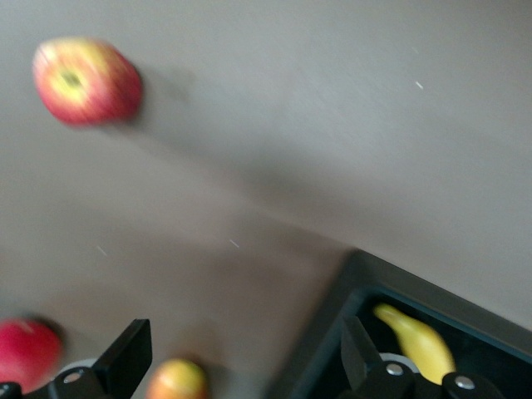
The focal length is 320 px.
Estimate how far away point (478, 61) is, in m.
0.269
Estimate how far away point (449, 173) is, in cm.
29.2
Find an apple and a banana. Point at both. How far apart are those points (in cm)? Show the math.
Apple: at (87, 81), depth: about 24.6 cm
Banana: at (416, 341), depth: about 29.9 cm
Difference across the image: about 35.7 cm
Depth difference = 29.9 - 24.6 = 5.3 cm
Total distance = sqrt(difference across the image^2 + depth difference^2) = sqrt(35.7^2 + 5.3^2) = 36.1 cm
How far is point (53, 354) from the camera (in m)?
0.348
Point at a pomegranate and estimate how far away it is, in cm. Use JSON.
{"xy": [24, 353], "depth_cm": 32.2}
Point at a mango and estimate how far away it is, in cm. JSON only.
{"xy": [176, 381], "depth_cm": 32.7}
